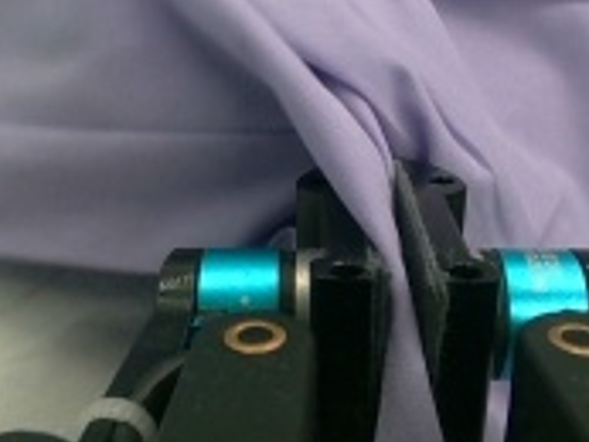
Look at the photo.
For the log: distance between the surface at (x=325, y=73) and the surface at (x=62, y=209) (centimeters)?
4.2 centimetres.
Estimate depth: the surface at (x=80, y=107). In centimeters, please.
10.8 centimetres.
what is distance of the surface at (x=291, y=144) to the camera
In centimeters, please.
10.5 centimetres.
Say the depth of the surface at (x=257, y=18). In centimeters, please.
10.4 centimetres.
